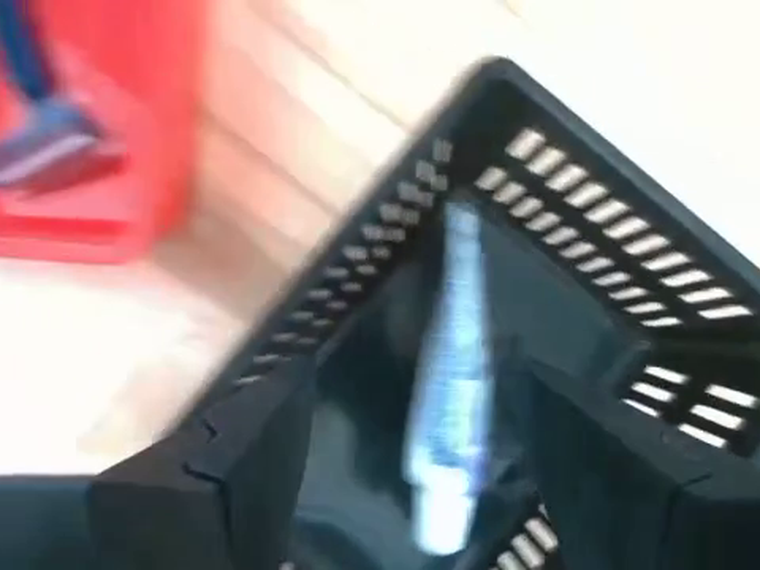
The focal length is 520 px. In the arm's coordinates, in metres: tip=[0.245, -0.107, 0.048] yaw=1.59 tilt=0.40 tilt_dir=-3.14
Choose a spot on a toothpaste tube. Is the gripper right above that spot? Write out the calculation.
Toothpaste tube: pixel (452, 402)
Spot straight below the gripper: (406, 353)
Error right in the image ≈ 0.011 m
Error up in the image ≈ -0.012 m
Image right, in the arm's axes = (cos(yaw), sin(yaw)) = (cos(1.59), sin(1.59)) = (-0.019, 1.000)
Image up, in the arm's axes = (-sin(yaw), cos(yaw)) = (-1.000, -0.019)
Move = error right × image right + error up × image up = 0.011 × (-0.019, 1.000) + (-0.012) × (-1.000, -0.019) = (0.012, 0.011) m
Goal = tip + move = (0.245, -0.107) + (0.012, 0.011) = (0.257, -0.096) m
Length of the move = √(0.012² + 0.011²) = 0.016 m
Lined up (within 0.02 m)? 0.016 < 0.02, so yes
